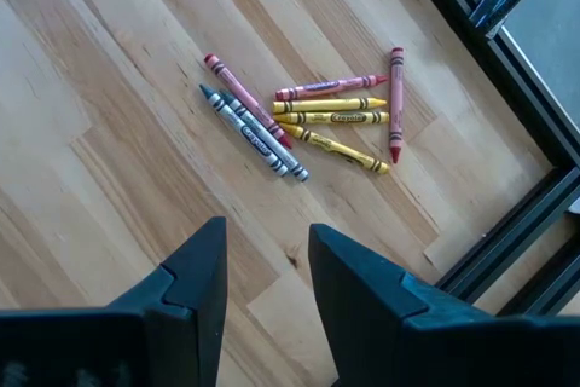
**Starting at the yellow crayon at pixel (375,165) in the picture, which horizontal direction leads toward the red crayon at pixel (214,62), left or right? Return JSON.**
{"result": "left"}

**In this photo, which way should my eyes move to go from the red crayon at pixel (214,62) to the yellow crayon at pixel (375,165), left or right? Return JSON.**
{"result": "right"}

